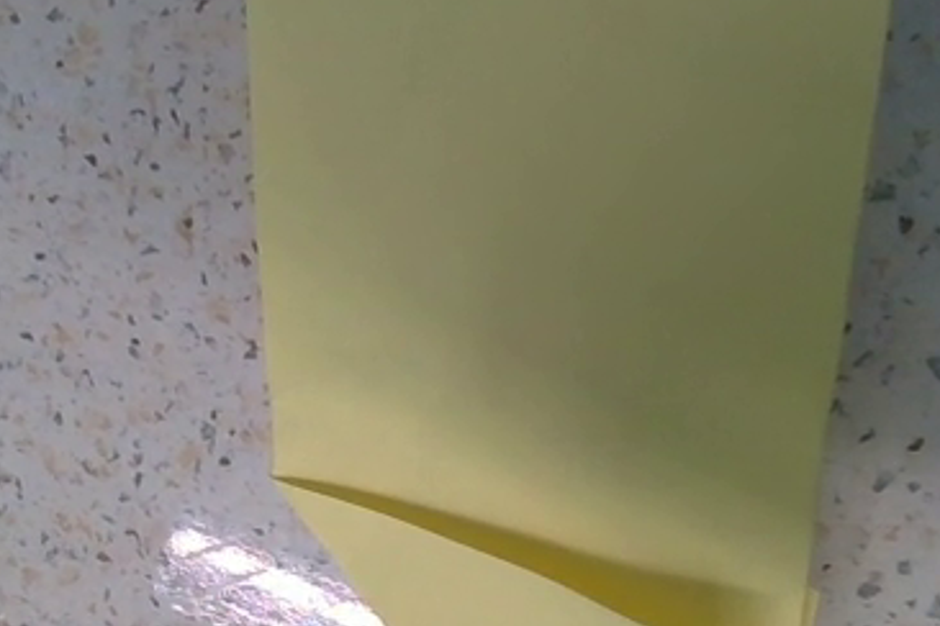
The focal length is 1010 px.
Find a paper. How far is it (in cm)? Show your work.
Pixel: (563, 221)
Edges: (273, 451), (820, 451)
Apparent span = 820 - 273 = 547 px
True span ≈ 9.1 cm
Distance = focal length × true span / apparent span = 1010 × 9.1 / 547 = 16.8 cm
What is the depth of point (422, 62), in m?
0.16
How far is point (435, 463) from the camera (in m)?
0.17
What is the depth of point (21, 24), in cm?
18.6
